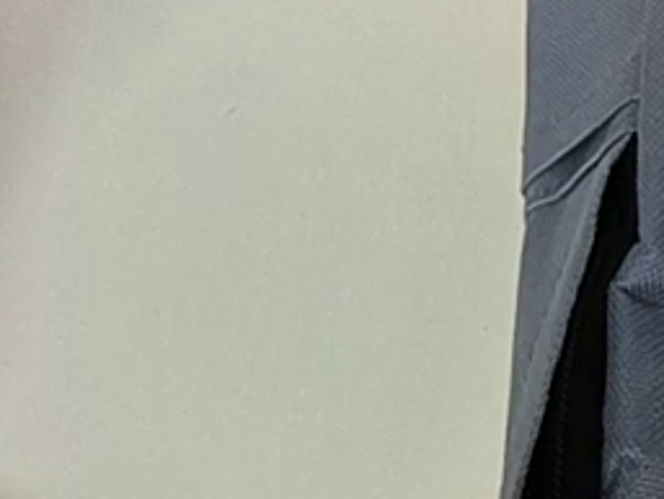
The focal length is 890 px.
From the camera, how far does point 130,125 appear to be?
0.418m

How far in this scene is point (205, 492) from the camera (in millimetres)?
355

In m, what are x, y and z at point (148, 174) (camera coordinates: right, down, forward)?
(-0.085, -0.035, 0.404)

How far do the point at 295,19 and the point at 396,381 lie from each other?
0.155m

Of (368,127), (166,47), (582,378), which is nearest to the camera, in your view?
(582,378)

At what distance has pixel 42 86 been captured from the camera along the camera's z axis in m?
0.475

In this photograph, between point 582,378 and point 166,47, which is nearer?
point 582,378

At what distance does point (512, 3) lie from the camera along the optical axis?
0.973ft

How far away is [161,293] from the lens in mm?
387

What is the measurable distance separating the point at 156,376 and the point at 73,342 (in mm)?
65

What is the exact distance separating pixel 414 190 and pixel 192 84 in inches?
5.27

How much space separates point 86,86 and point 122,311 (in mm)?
125

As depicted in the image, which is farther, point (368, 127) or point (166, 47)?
point (166, 47)

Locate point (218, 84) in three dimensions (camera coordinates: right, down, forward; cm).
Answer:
(-5.0, -7.2, 38.3)

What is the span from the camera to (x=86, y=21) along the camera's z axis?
0.457 meters

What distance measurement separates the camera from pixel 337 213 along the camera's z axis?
0.332 meters

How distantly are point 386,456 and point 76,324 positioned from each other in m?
0.191

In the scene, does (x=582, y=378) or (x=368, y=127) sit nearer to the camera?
(x=582, y=378)

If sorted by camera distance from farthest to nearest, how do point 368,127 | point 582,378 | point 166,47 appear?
point 166,47 → point 368,127 → point 582,378

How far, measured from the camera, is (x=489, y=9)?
30.3cm

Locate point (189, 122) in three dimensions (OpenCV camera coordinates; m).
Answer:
(-0.063, -0.056, 0.391)

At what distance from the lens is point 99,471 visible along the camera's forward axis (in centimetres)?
39.9

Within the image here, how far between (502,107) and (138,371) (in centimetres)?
20.1
